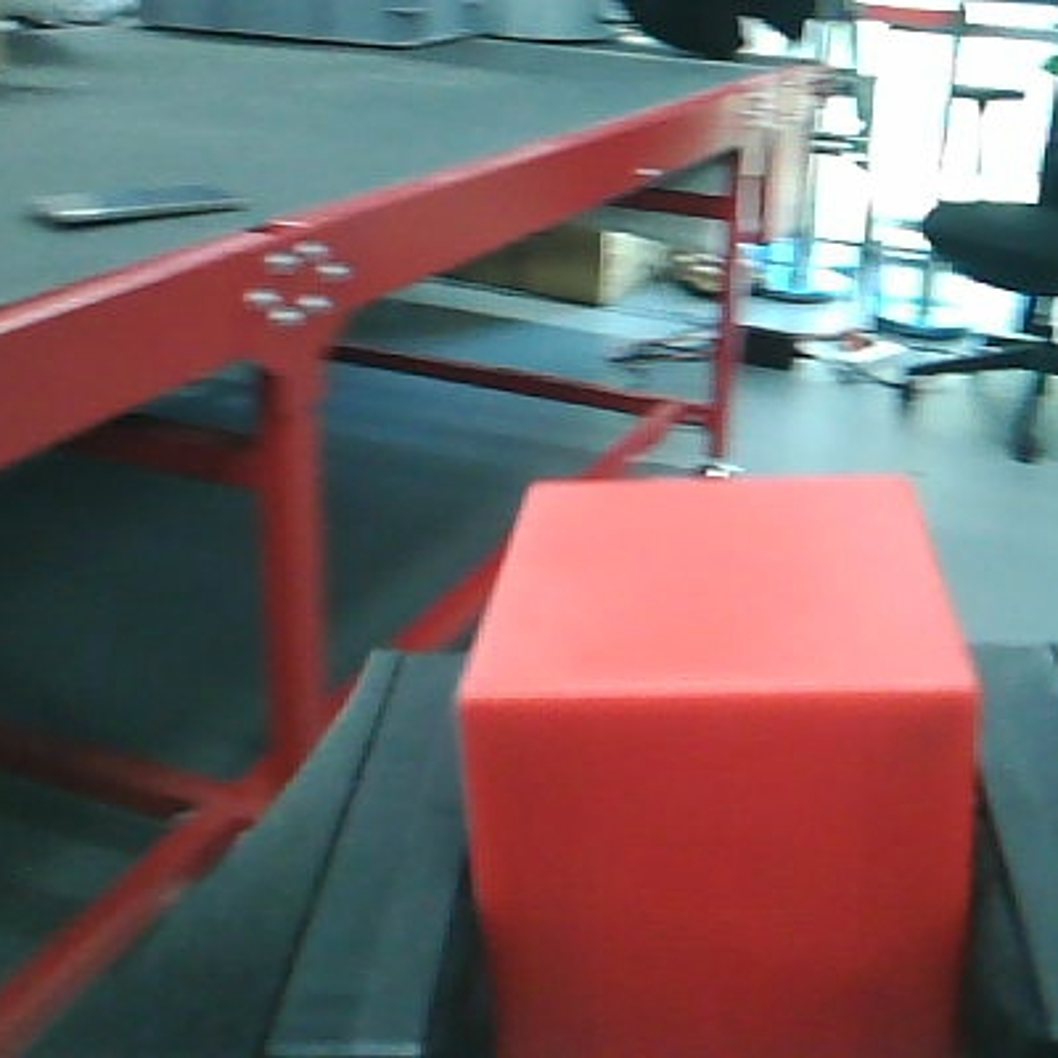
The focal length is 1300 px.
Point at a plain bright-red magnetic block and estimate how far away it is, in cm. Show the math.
Location: (723, 699)
Edges: (466, 767), (974, 767)
Size in the image = 974 - 466 = 508 px
Physical size: about 3.5 cm
Depth = focal length * physical size / size in the image = 1300 * 3.5 / 508 = 9.0 cm
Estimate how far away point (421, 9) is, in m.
2.578
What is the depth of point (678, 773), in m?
0.084
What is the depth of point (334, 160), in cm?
146.6
